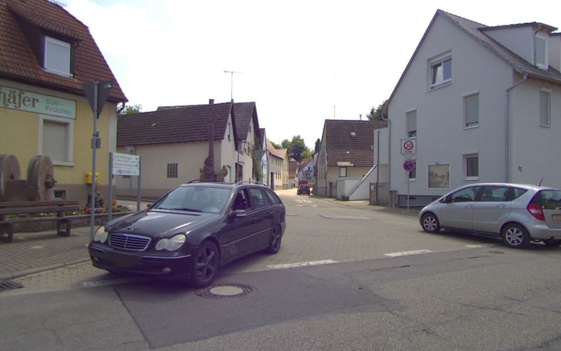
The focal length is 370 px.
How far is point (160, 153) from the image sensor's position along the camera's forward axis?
26.1 meters

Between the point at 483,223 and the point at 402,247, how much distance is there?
3.25 metres

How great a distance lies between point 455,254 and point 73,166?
13928 mm

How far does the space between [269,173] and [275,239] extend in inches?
2783

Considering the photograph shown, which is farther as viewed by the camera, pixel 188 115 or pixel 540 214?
pixel 188 115

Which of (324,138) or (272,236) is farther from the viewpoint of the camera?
(324,138)

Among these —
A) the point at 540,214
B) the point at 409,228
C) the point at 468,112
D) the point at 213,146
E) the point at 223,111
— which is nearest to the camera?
the point at 540,214

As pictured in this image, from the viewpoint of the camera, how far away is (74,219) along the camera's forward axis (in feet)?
31.2

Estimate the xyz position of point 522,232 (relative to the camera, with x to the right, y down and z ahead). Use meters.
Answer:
(5.90, 1.34, 9.48)

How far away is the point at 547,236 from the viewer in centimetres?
956

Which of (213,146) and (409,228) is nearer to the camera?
(409,228)

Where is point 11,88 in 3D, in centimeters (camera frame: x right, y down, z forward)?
(-968, -299, 1267)

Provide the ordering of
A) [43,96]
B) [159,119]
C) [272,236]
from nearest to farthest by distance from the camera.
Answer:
[272,236]
[43,96]
[159,119]

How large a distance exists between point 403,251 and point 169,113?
2397cm

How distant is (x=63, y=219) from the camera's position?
26.4ft

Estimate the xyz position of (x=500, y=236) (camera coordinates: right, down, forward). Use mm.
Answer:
(6422, 1707, 11321)

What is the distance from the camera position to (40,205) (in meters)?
7.91

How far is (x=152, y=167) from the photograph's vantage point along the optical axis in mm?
26387

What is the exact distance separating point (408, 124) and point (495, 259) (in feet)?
59.9

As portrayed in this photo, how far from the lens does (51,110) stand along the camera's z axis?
45.5 ft

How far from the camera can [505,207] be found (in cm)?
993

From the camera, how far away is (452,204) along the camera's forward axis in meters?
11.3

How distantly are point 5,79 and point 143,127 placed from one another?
51.3 feet
